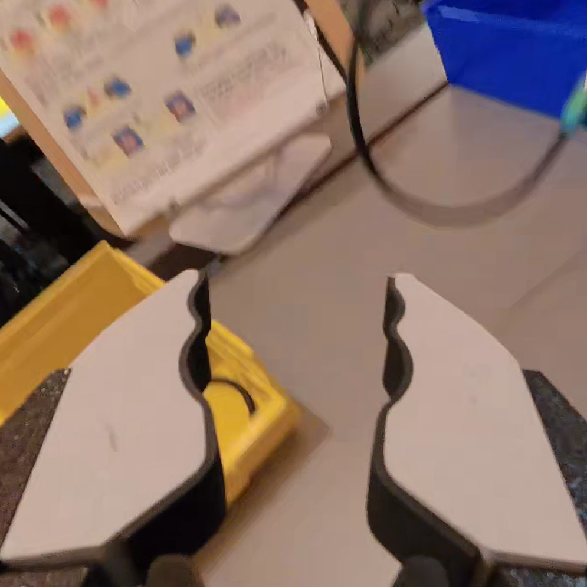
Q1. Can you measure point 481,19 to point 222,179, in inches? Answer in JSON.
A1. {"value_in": 12.3}

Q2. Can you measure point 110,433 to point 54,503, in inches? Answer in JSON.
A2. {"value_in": 0.5}

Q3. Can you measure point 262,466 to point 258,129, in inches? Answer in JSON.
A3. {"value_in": 13.4}

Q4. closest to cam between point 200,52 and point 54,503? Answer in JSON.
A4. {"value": "point 54,503"}

